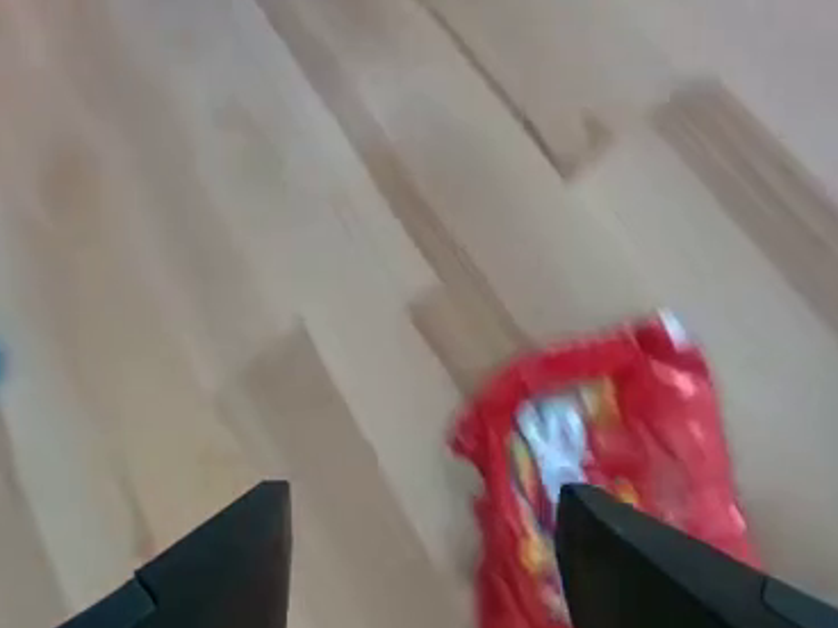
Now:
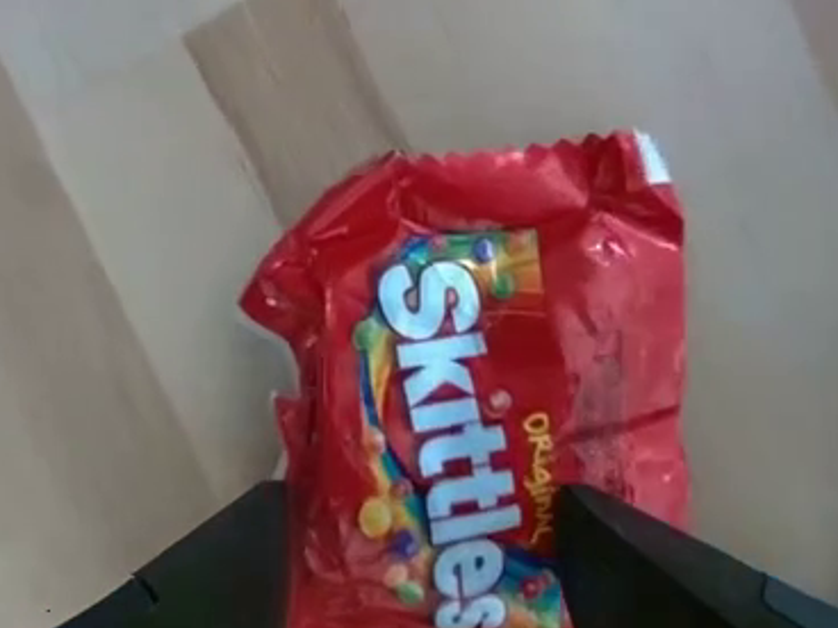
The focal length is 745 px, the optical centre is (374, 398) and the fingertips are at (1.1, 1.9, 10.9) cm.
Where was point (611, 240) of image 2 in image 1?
[656, 375]
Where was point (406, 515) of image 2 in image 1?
[554, 559]
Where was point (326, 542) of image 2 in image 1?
[506, 578]
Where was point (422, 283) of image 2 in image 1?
[546, 417]
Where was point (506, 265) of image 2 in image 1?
[595, 399]
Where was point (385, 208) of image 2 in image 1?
[521, 379]
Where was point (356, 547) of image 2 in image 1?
[524, 585]
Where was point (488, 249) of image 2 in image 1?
[583, 393]
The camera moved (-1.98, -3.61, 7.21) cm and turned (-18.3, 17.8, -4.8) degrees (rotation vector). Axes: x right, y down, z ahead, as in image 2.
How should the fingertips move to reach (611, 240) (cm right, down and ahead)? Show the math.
In image 1: (656, 375)
Lens distortion: small
With the camera's turn undone = (656, 375) rotated by (18.3, -17.8, 4.8) degrees = (430, 149)
Parallax in x = 430 - 611 = -181 px
Pixels from centre = 430 - 374 = 56 px
Depth = (focal length × move right - pixels from centre × move ahead) / parallax = (745 × (-1.98) - 56 × 7.21) / (-181) = (-1475.1 - 403.76) / (-181) = -1878.86 / (-181) = 10.4 cm
Right of the camera = (x - centre x) × depth / focal length = (611 - 374) × 10.4 / 745 = 3.3 cm
Down from the camera = (y - centre y) × depth / focal length = (240 - 398) × 10.4 / 745 = -2.2 cm
Offset = (right, down, depth) - fingertips = (3.3, -2.2, 10.4) - (1.1, 1.9, 10.9) = (2.2, -4.1, -0.5) cm
Between the fingers? no
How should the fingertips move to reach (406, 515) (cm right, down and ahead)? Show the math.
In image 1: (554, 559)
Lens distortion: small
With the camera's turn undone = (554, 559) rotated by (18.3, -17.8, 4.8) degrees = (313, 320)
Parallax in y = 320 - 515 = -195 px
Pixels from centre = 320 - 398 = -78 px
Depth = (focal length × move down - pixels from centre × move ahead) / parallax = (745 × (-3.61) - (-78) × 7.21) / (-195) = (-2689.45 - (-562.38)) / (-195) = -2127.07 / (-195) = 10.9 cm
Right of the camera = (x - centre x) × depth / focal length = (406 - 374) × 10.9 / 745 = 0.5 cm
Down from the camera = (y - centre y) × depth / focal length = (515 - 398) × 10.9 / 745 = 1.7 cm
Offset = (right, down, depth) - fingertips = (0.5, 1.7, 10.9) - (1.1, 1.9, 10.9) = (-0.6, -0.2, 0.0) cm
Between the fingers? yes
